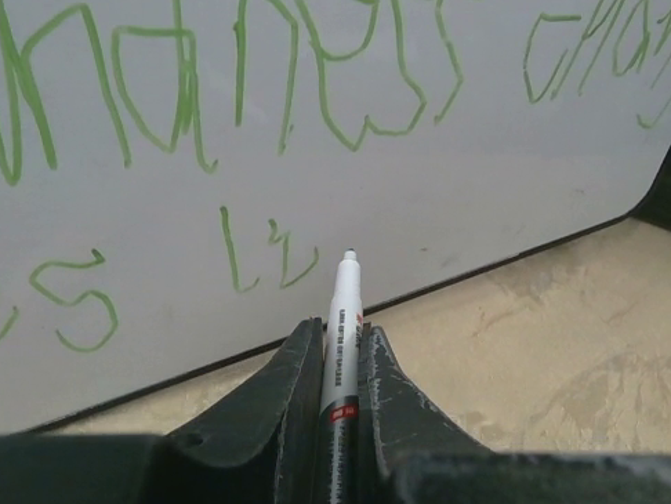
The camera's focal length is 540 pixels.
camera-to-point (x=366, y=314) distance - 30.8 cm
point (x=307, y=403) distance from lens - 10.6 cm
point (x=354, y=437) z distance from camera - 11.0 cm
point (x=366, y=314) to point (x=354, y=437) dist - 19.9 cm
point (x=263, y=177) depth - 20.7 cm
